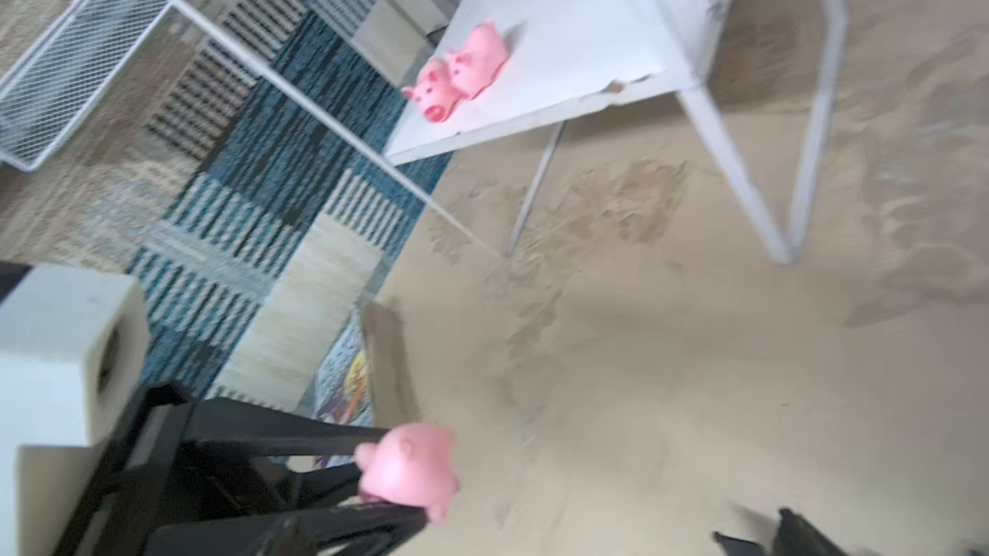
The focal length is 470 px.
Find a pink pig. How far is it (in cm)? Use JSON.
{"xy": [403, 464], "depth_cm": 16.1}
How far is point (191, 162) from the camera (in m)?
0.570
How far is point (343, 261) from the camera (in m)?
0.704
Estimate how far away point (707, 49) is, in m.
0.207
